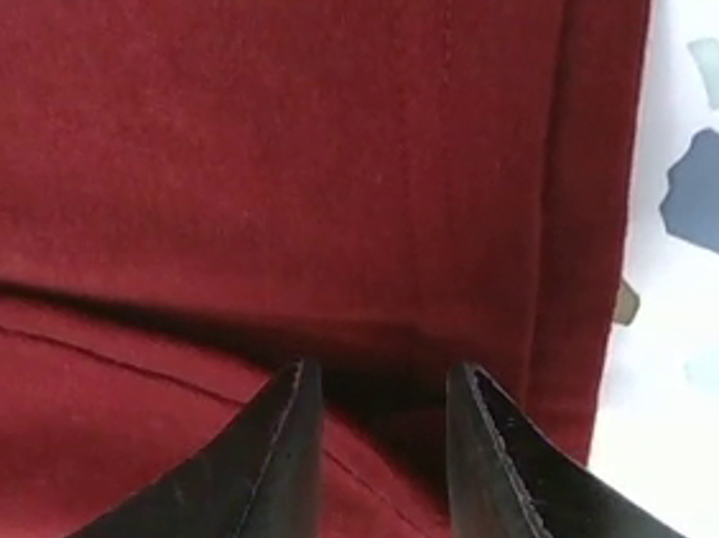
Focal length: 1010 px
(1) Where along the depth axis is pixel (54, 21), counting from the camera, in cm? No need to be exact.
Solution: 13 centimetres, roughly.
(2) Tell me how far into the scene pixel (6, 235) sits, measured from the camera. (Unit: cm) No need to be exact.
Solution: 16 centimetres.
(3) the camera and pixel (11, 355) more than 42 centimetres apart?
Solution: No
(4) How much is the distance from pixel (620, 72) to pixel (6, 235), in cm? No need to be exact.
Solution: It comes to 10 centimetres.
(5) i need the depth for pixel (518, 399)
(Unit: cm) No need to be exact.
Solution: That's 15 centimetres.
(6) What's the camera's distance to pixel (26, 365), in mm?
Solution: Looks like 177 millimetres.
